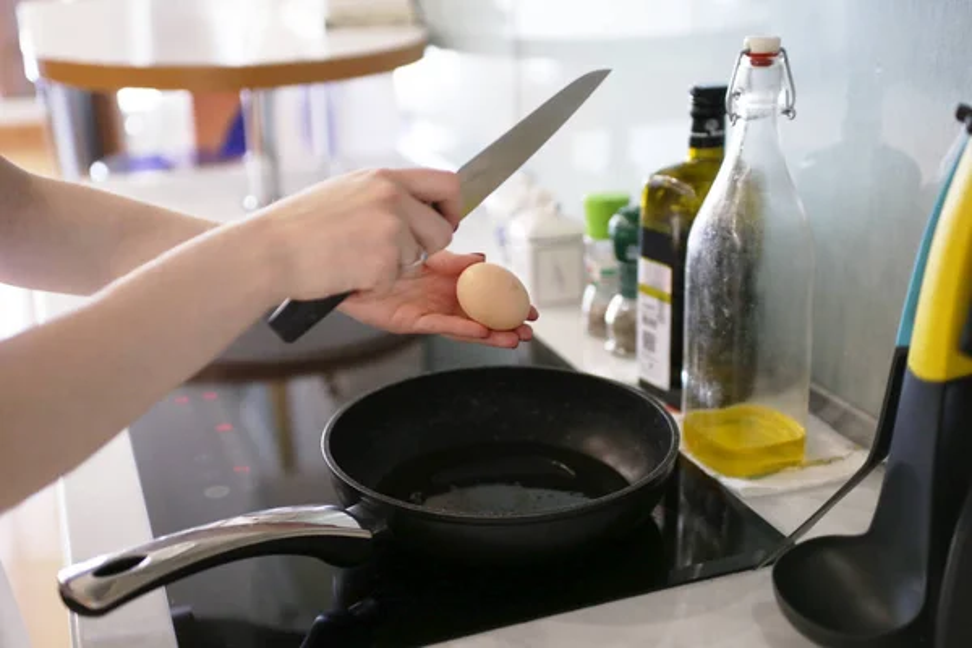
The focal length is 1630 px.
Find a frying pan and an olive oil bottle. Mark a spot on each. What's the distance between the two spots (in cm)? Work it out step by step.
Frying pan: pixel (443, 483), depth ~ 114.8 cm
Olive oil bottle: pixel (673, 238), depth ~ 122.0 cm
Difference in the image plane ~ 24.5 cm
Depth difference = 122.0 - 114.8 = 7.2 cm
Distance = sqrt(difference in the image plane**2 + depth difference**2) = sqrt(24.5**2 + 7.2**2) = 25.5 cm
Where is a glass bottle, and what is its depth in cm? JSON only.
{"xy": [750, 287], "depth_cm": 117.5}
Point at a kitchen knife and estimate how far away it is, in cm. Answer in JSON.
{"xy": [472, 187], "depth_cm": 111.5}
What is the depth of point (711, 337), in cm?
118.2
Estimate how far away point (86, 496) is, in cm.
117.0
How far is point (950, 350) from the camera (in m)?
0.905
